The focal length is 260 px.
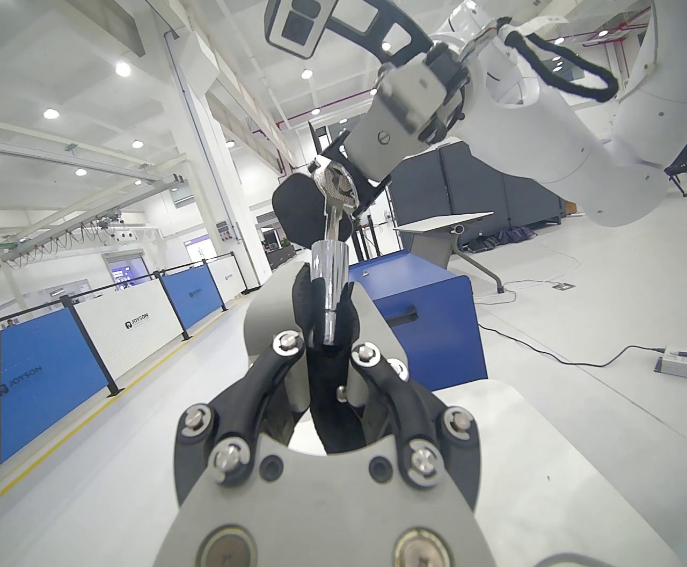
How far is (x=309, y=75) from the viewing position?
554.6cm

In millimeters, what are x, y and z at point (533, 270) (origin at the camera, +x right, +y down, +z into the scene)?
(2108, -183, 2557)

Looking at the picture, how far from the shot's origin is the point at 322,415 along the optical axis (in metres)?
0.107

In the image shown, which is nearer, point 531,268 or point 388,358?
point 388,358

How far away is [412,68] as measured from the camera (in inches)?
5.21

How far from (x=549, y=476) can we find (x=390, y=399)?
44.0 cm

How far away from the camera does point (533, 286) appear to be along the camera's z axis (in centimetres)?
222.5

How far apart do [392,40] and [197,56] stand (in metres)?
5.399

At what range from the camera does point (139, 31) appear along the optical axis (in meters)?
3.572

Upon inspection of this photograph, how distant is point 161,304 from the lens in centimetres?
377.8

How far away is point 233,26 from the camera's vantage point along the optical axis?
4.033 meters

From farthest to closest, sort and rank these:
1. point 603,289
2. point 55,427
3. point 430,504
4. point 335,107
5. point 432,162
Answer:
1. point 335,107
2. point 432,162
3. point 55,427
4. point 603,289
5. point 430,504

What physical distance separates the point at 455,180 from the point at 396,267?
3.507m

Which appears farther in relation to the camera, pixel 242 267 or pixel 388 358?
pixel 242 267

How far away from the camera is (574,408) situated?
1.022 m

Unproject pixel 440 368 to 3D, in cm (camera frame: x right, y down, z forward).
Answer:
(26.6, 19.0, 60.6)

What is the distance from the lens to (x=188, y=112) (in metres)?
4.319

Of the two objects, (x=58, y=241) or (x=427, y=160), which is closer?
(x=427, y=160)

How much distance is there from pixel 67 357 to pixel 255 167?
20.721ft

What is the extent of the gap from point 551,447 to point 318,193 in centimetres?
49.3

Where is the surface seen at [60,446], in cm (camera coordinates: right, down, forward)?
(-235.2, 138.6, 201.4)

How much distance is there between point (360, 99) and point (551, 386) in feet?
24.978

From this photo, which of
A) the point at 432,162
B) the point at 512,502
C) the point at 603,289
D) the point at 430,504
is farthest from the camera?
the point at 432,162
